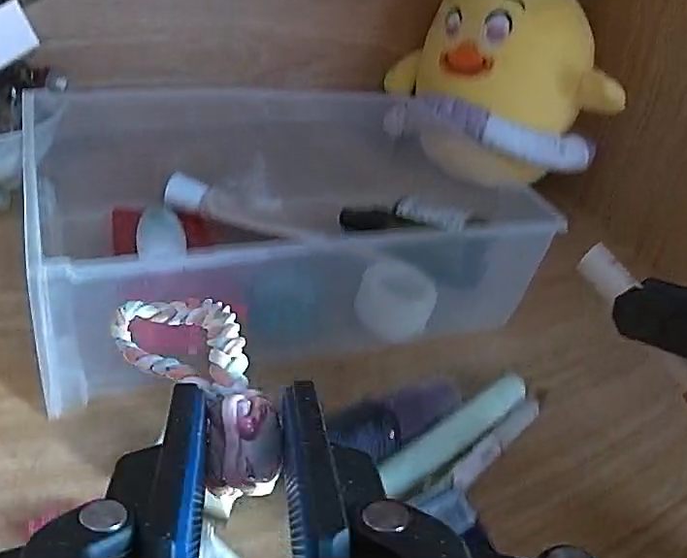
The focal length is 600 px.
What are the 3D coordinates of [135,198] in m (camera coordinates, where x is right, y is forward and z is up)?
(-0.125, 0.343, 0.049)

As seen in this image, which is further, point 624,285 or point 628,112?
point 628,112

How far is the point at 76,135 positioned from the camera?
0.30 m

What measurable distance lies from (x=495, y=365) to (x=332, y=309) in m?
0.11

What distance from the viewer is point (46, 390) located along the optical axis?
0.20 m

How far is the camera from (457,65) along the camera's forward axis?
0.42 meters

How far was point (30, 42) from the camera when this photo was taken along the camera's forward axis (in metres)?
0.29

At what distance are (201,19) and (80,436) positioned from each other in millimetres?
317

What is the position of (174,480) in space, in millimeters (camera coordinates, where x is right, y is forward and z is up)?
(-24, 80, -29)

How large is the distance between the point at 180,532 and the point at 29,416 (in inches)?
6.99

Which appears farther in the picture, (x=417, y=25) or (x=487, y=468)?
(x=417, y=25)

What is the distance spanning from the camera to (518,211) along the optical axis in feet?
1.05

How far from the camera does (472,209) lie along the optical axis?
355 mm

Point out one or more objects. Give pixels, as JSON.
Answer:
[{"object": "clear plastic bin", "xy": [54, 324]}]

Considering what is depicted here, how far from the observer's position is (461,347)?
12.31 inches

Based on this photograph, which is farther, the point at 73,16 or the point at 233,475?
the point at 73,16

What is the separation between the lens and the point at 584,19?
398mm

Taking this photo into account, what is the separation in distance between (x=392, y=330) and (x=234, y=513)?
0.398 ft
